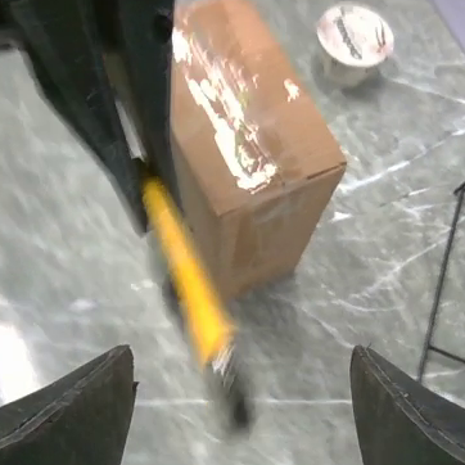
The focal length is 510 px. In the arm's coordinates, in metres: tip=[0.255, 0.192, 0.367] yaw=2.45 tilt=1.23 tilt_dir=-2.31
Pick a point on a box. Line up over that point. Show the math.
Box: at (258, 157)
Spot straight below the gripper: (200, 442)
Offset right in the picture ≈ 0.024 m
Offset up in the picture ≈ 0.169 m
Picture right, in the arm's axes = (cos(yaw), sin(yaw)) = (cos(2.45), sin(2.45)) = (-0.770, 0.638)
Picture up, in the arm's axes = (-sin(yaw), cos(yaw)) = (-0.638, -0.770)
Move = offset right × picture right + offset up × picture up = 0.024 × (-0.770, 0.638) + 0.169 × (-0.638, -0.770) = (-0.126, -0.115) m
New position = tip + move = (0.255, 0.192) + (-0.126, -0.115) = (0.129, 0.077) m
Distance to move = √((-0.126)² + (-0.115)²) = 0.171 m
Lined up already (within 0.02 m)? 0.171 ≥ 0.02, so no
